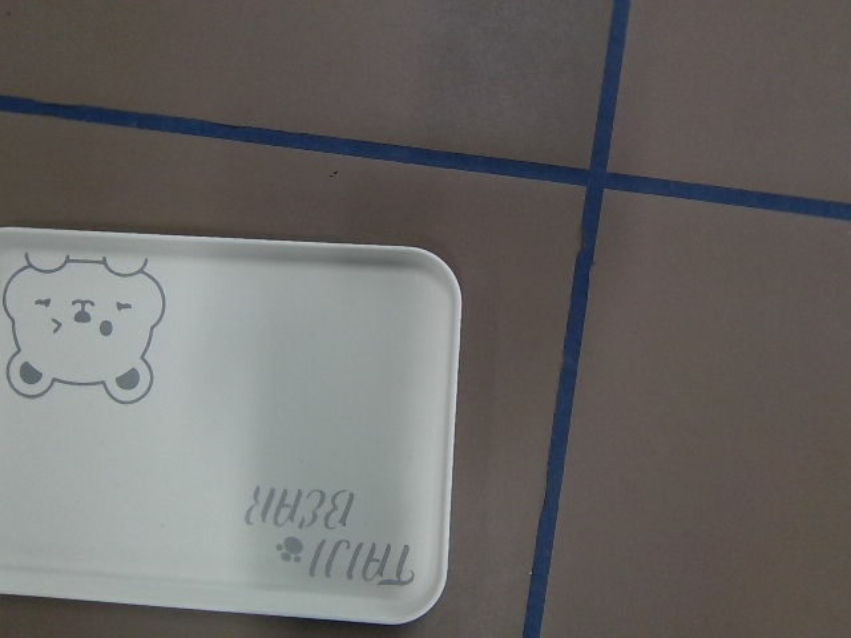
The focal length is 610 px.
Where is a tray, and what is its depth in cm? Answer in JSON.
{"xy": [229, 408], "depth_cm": 37.9}
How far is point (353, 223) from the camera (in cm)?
37.9
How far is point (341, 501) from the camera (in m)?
0.375
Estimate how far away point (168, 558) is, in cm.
37.8
